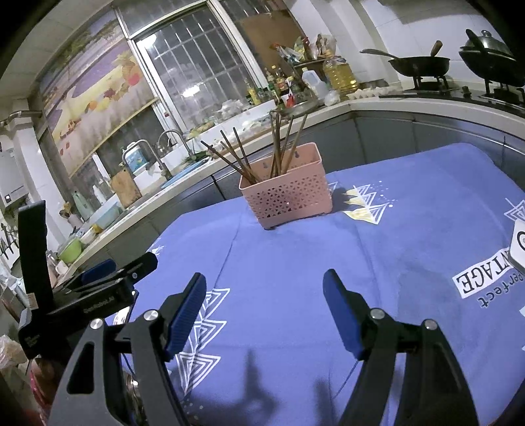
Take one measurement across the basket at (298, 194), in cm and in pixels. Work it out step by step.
Real span ≈ 15.5 cm
Opposite edges: (245, 198), (325, 175)
Span in the image = √((325 - 245)² + (198 - 175)²) = 83 px
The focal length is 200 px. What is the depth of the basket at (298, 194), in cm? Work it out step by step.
Distance = focal length · real span / span in the image = 200 · 15.5 / 83 = 37.3 cm
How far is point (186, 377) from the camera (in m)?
0.217
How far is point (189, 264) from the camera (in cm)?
44.5
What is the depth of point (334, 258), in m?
0.290
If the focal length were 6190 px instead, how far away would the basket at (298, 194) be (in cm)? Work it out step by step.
Distance = focal length · real span / span in the image = 6190 · 15.5 / 83 = 1156.0 cm
